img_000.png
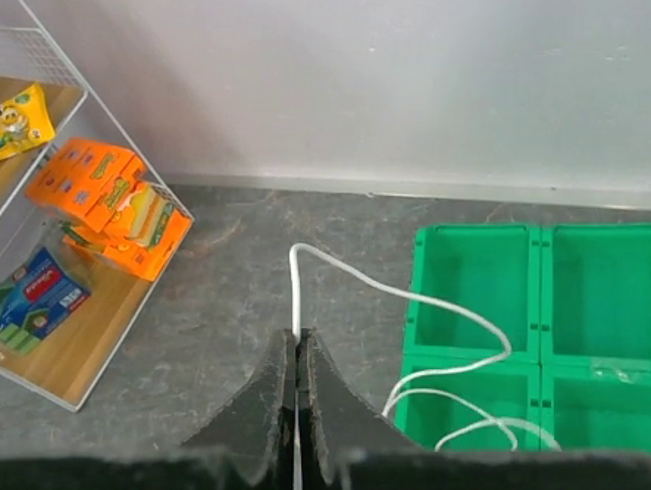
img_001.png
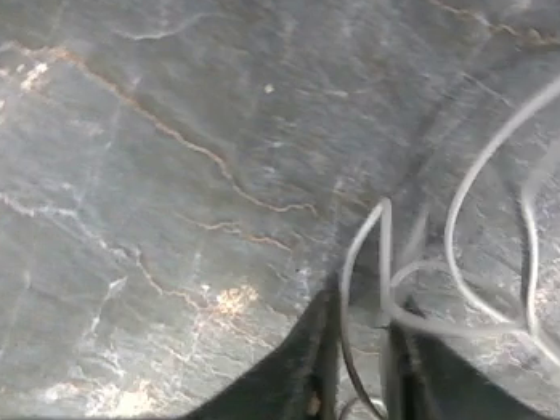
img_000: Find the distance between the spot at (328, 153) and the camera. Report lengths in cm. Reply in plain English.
Estimated at 76.3 cm.
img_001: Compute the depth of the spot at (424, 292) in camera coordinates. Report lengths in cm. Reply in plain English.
14.9 cm.
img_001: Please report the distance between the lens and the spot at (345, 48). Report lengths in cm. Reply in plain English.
It's roughly 12.9 cm from the lens.
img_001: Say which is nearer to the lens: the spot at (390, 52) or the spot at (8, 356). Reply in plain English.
The spot at (390, 52) is nearer.
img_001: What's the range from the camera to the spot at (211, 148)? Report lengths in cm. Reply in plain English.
Maybe 13.9 cm.
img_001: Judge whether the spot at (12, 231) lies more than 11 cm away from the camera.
Yes.
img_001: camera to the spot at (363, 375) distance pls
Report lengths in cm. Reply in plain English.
The camera is 16.0 cm from the spot at (363, 375).
